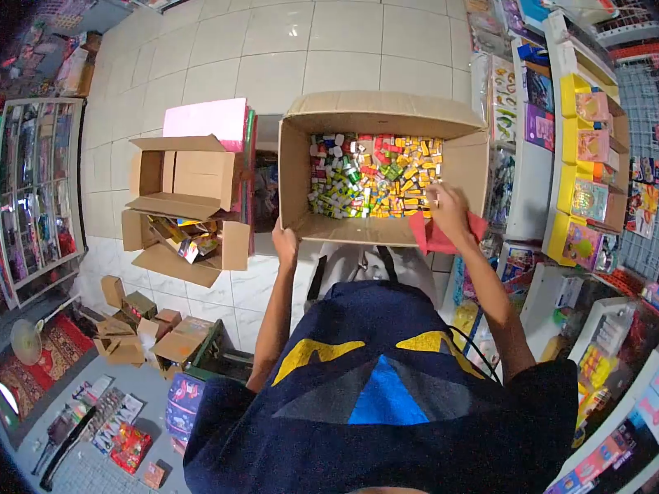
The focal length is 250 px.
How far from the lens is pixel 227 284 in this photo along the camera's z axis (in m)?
1.48

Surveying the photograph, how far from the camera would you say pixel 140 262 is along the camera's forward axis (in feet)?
2.62

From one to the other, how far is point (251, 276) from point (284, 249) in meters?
1.01

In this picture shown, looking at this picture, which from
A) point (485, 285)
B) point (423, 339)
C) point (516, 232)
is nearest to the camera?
point (423, 339)

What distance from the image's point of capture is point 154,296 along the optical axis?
160.1cm

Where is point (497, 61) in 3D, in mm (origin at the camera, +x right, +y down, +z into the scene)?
(790, -905, 764)

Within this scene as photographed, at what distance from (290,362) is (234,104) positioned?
0.86 m

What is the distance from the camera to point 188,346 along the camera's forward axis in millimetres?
1310

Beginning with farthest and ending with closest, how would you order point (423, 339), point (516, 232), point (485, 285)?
1. point (516, 232)
2. point (485, 285)
3. point (423, 339)

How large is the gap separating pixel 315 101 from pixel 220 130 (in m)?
0.46

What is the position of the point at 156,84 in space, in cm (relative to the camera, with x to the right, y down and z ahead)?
(-123.4, -114.5, 119.5)

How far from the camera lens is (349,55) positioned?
41.99 inches

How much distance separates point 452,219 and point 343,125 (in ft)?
1.27

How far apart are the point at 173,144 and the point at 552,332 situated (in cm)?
166.2

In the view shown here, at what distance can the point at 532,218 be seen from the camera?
0.78 meters

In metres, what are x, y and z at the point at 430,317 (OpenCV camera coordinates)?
(0.180, 0.127, 0.417)

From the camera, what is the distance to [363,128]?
0.64 meters

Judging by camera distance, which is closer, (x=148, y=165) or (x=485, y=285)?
(x=485, y=285)

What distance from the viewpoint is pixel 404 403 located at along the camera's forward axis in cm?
20.8

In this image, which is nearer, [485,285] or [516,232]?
[485,285]

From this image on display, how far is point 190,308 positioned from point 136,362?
0.66m

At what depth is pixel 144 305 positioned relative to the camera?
1.52 m
